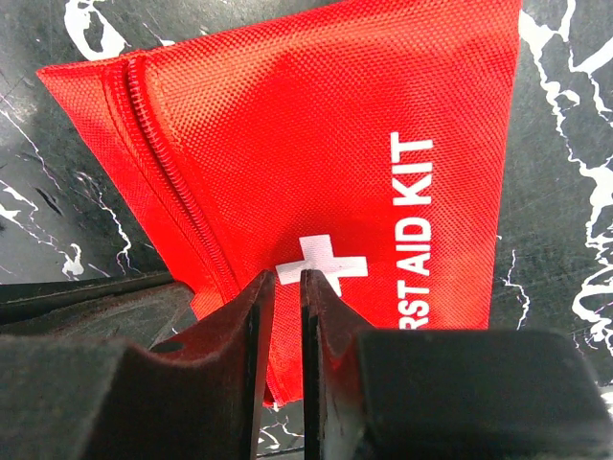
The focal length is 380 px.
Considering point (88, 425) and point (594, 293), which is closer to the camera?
point (88, 425)

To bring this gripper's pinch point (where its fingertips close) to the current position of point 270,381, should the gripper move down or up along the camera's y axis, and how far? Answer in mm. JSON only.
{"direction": "down", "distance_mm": 59}

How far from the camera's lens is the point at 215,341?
77mm

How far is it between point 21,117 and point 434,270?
0.164 metres

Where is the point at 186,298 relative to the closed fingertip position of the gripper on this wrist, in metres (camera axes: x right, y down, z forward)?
(-0.046, 0.012, 0.018)

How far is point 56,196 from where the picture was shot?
155 millimetres

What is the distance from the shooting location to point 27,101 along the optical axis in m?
0.132

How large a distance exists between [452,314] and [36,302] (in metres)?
0.161

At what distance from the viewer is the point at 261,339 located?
0.410 ft

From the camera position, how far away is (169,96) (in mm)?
113

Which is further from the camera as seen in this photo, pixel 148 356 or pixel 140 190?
pixel 140 190

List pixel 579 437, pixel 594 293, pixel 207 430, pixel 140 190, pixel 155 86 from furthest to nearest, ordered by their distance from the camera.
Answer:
pixel 594 293 → pixel 140 190 → pixel 155 86 → pixel 207 430 → pixel 579 437

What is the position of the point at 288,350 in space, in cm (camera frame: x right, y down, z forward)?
(-0.9, 5.6, 18.2)

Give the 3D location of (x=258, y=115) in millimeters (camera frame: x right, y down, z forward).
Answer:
(-15, -36, 115)

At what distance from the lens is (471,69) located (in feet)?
0.343

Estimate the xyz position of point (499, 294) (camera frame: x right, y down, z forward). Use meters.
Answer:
(0.089, 0.028, 0.172)

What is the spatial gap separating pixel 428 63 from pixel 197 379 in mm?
98

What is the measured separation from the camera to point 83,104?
0.383 ft

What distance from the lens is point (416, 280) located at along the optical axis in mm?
150

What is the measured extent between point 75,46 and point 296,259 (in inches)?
4.09

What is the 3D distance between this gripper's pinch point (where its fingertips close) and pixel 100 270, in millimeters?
96

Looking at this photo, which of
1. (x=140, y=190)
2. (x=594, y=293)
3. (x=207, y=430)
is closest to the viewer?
(x=207, y=430)

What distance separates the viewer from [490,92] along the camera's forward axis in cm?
10.9

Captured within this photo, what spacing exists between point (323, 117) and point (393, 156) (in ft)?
0.083

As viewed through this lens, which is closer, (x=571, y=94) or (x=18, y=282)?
(x=571, y=94)

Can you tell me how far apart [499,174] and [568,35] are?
0.143 feet

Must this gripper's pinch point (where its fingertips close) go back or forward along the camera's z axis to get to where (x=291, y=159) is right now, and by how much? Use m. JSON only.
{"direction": "back", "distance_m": 0.026}
